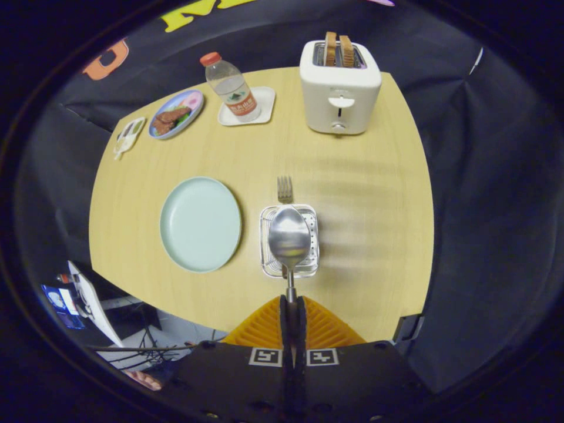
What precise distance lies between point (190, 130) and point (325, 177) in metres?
0.38

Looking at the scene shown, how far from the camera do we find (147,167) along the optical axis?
429mm

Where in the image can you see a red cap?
(211, 59)

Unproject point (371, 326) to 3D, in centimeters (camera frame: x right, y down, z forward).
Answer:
(16.6, 25.4, 26.5)

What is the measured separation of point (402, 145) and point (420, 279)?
319mm

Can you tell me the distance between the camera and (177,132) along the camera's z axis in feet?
1.34

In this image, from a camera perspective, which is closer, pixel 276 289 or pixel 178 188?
pixel 276 289

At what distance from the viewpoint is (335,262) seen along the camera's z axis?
1.000ft

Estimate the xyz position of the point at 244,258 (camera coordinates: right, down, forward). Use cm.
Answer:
(-7.1, 9.8, 33.7)

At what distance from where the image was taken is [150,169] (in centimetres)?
42.5

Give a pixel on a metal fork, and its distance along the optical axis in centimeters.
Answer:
(284, 189), 34.4 centimeters

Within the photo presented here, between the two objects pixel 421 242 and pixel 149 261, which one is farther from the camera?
pixel 149 261

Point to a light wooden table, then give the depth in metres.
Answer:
(362, 223), 0.309 metres

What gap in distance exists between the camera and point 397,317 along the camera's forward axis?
0.26m

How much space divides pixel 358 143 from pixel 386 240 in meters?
0.23

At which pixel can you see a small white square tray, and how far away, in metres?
[263,100], 0.392 metres

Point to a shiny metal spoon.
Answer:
[289, 238]

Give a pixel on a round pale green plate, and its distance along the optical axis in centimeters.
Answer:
(200, 223), 36.2 centimeters

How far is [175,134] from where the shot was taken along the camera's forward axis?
1.358 feet

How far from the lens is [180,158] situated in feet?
1.34

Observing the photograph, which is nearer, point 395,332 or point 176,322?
point 395,332

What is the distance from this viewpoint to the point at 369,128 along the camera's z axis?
338mm

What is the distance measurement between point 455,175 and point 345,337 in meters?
0.69
